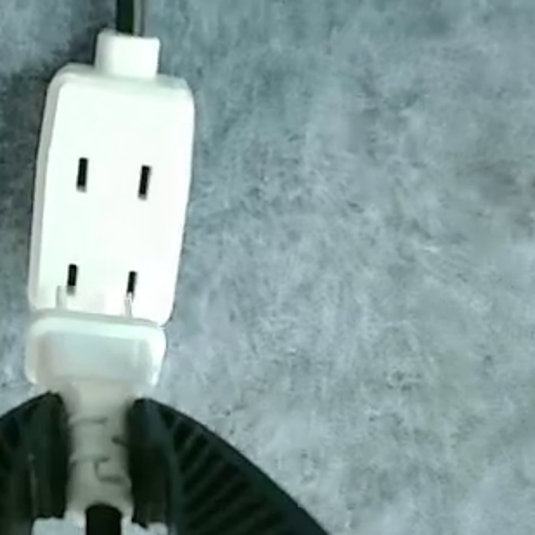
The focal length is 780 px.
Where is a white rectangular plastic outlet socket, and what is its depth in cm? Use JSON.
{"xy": [120, 120], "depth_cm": 14.0}
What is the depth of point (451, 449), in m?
0.221
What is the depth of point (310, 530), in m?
0.097
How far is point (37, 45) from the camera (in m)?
0.171
